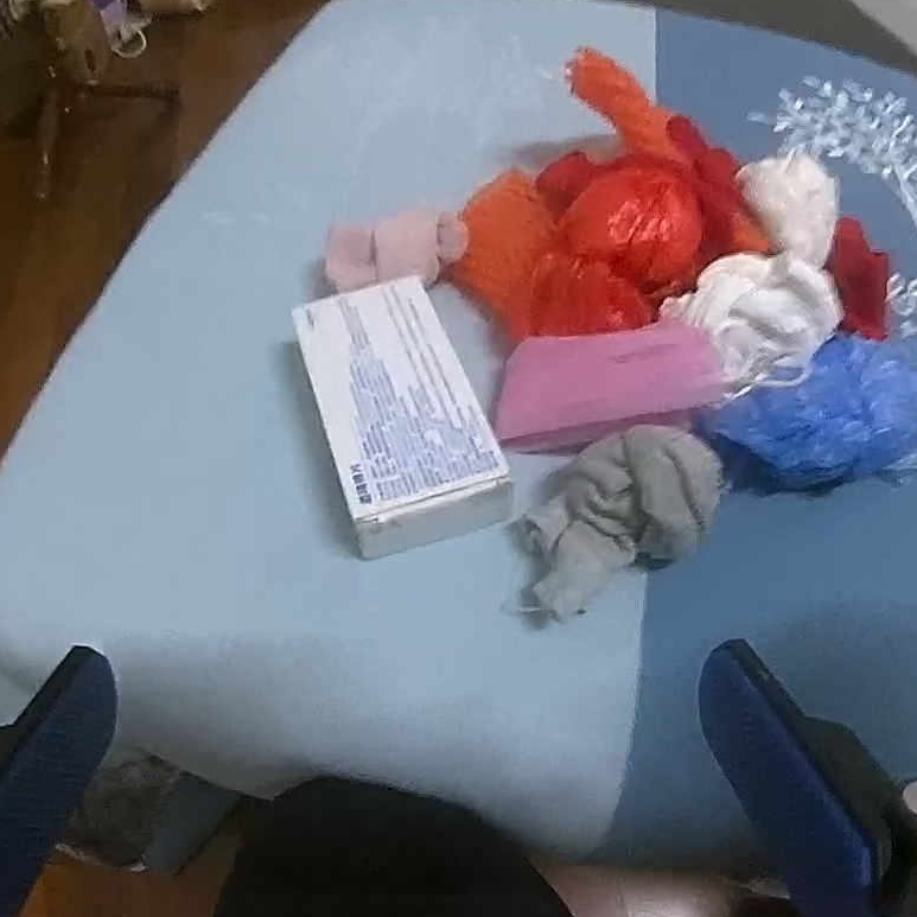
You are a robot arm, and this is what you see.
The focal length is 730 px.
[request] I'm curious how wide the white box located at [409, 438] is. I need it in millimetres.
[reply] Approximately 55 millimetres.
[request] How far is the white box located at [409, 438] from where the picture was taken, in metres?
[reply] Approximately 0.252 metres.
